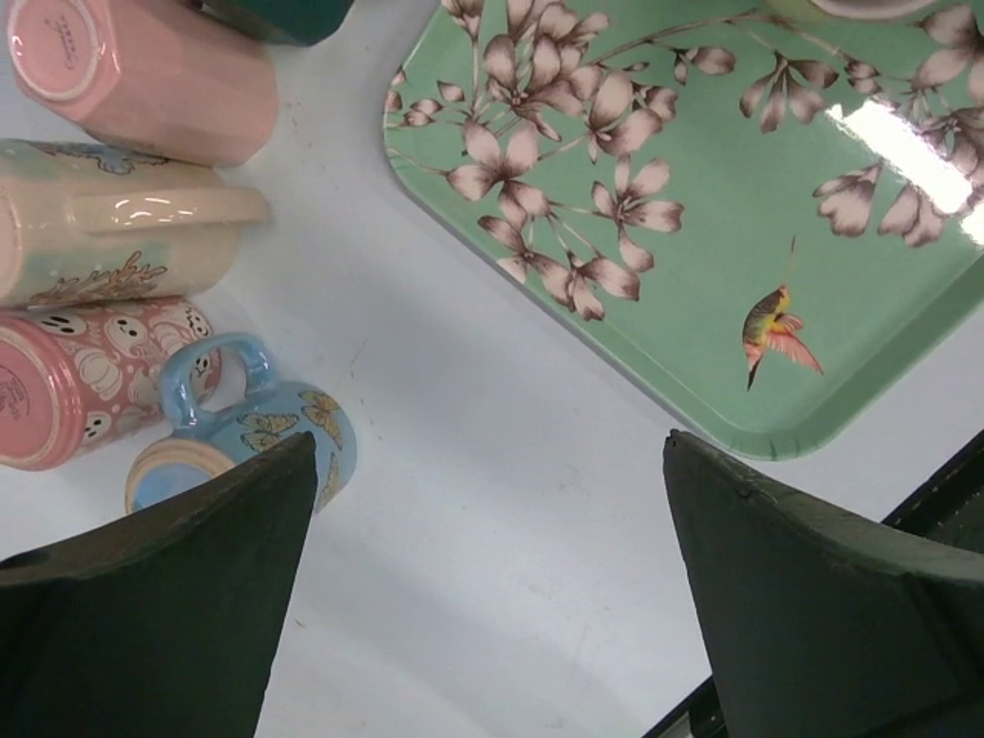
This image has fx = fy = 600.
How long is a straight line from the fingertips to the handle at x=159, y=208? Measure in meters. Roughly 0.242 m.
Quick check: fingertips to the tray at x=637, y=154, along the approach axis, how far? Measure in meters. About 0.211 m.
Depth to the mug at x=206, y=445, please. Measure in meters. 0.296 m, roughly.
Where does the mug at x=206, y=445 sit laterally compared with the fingertips? Measure in meters. Something like 0.142 m left.
How far does the tray at x=637, y=154 sit to either side of the jaws? Measure in meters. From here, 0.077 m right.
